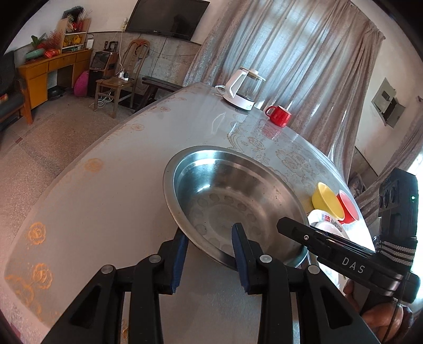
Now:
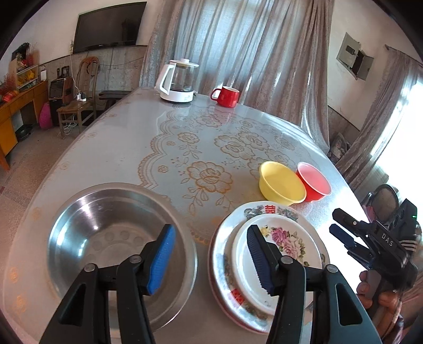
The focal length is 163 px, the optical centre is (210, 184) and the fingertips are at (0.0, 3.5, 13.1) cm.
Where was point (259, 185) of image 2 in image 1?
[312, 199]
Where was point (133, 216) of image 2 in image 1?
[240, 185]
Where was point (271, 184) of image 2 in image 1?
[325, 200]
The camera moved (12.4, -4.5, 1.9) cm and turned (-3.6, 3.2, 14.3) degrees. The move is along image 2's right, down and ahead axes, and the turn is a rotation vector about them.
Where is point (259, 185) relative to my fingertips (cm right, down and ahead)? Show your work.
Same point in image 1: (312, 199)
Lens distortion: too large to triangulate
Estimated depth ≈ 32.5 cm
Right of the camera ≈ 10.2 cm
Down from the camera ≈ 0.1 cm
Offset = (right, down, depth) − fingertips = (10.2, 0.1, 32.5) − (0.0, 3.5, 13.1) = (10.2, -3.4, 19.4) cm
Would closing now pinch that exact spot? no
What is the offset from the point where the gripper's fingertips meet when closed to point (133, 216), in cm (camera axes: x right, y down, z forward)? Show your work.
Same point in image 1: (240, 185)
Lens distortion: too large to triangulate
Estimated depth ≈ 19.5 cm
Right of the camera ≈ -10.2 cm
Down from the camera ≈ 4.2 cm
Offset = (right, down, depth) − fingertips = (-10.2, 4.2, 19.5) − (0.0, 3.5, 13.1) = (-10.2, 0.7, 6.4) cm
Would closing now pinch that exact spot? no
